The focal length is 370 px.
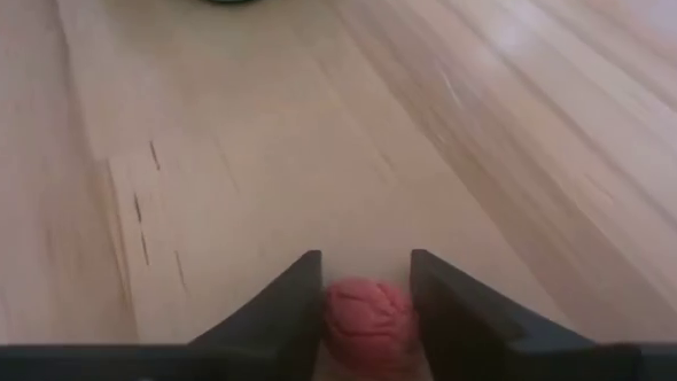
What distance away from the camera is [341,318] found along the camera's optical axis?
9.4 cm

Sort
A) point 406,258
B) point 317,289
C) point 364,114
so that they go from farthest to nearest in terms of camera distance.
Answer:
point 364,114
point 406,258
point 317,289

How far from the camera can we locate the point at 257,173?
0.119 meters

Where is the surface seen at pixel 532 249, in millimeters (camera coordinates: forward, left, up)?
(110, -58, -18)

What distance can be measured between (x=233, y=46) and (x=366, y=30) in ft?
0.174

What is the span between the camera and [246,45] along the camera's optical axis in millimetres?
144

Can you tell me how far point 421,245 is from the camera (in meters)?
0.110

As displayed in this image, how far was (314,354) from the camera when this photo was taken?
0.088 metres

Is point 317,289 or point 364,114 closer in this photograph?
point 317,289

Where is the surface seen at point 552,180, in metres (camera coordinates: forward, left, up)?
(0.121, -0.069, 0.003)

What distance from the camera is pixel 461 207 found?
11.6 centimetres

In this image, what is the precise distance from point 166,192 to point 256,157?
1.16 inches

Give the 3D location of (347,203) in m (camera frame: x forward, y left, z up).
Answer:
(0.115, -0.003, -0.004)

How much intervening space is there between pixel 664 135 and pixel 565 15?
0.211 feet

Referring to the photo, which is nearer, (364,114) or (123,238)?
(123,238)

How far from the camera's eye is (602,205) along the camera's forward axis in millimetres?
117

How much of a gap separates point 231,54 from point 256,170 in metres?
0.053

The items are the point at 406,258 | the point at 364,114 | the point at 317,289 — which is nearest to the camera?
the point at 317,289

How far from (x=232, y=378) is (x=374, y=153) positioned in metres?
0.096

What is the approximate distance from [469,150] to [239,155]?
0.077m

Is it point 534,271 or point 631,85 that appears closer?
point 534,271

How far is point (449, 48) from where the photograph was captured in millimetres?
148

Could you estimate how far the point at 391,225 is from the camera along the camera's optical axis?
0.113m
